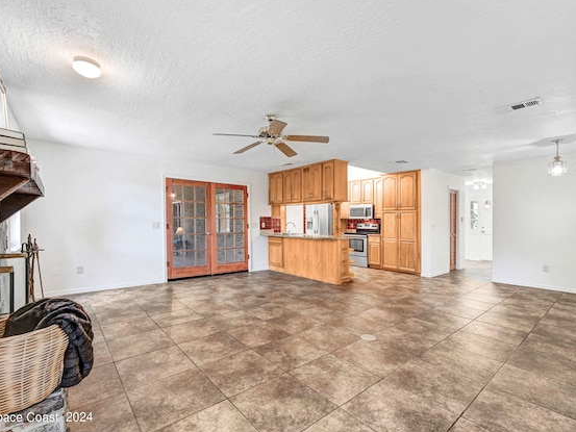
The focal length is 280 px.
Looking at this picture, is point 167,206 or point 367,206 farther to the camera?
point 367,206

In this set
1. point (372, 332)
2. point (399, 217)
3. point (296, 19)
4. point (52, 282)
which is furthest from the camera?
point (399, 217)

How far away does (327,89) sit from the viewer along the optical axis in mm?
2490

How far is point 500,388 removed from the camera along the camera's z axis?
2047 millimetres

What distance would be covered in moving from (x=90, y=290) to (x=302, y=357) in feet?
13.1

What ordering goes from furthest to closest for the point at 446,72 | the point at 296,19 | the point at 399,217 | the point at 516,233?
the point at 399,217
the point at 516,233
the point at 446,72
the point at 296,19

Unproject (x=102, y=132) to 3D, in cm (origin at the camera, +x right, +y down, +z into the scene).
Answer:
(-251, -112, 370)

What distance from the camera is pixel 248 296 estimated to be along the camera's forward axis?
4.39m

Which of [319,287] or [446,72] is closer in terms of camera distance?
[446,72]

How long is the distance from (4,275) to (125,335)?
1.24m

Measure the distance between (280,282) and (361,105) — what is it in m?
3.63

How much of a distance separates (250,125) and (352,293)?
306cm

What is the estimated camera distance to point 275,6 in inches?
61.0

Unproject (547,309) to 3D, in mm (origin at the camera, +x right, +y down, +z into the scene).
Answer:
(3479, 1263, 3881)

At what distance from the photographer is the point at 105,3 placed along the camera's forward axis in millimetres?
1500

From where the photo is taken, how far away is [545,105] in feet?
9.36

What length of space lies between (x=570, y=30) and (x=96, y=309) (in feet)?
17.2

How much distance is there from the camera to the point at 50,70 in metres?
2.14

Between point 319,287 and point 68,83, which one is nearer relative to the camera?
point 68,83

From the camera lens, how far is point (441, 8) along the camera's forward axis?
158 cm

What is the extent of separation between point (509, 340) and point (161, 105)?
4230 millimetres

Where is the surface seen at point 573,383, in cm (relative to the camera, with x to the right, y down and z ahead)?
(210, 124, 214)

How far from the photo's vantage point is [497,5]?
5.14ft
